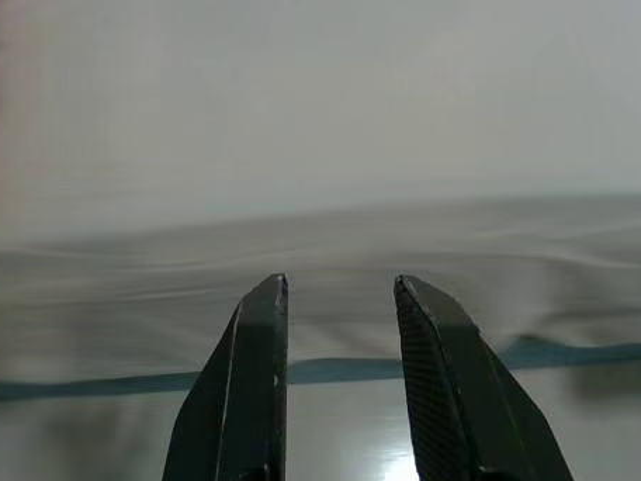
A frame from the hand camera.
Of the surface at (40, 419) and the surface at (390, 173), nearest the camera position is the surface at (390, 173).
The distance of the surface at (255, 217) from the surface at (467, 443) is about 28.7cm.
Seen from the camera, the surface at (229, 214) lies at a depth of 35.1cm.
